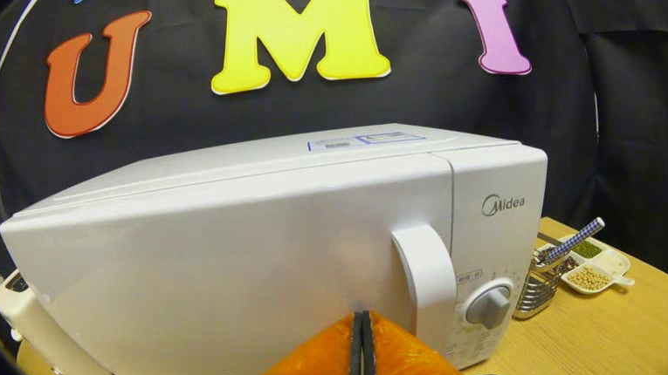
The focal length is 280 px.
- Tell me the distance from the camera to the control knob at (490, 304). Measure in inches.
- Roughly 5.5 inches.
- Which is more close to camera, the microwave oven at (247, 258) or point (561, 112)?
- That would be the microwave oven at (247, 258).
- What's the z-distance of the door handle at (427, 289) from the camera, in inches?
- Estimated at 4.2 inches.
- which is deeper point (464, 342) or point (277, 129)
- I think point (277, 129).
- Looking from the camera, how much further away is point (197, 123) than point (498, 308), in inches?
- Just about 12.9 inches.
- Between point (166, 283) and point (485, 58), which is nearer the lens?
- Should be point (166, 283).
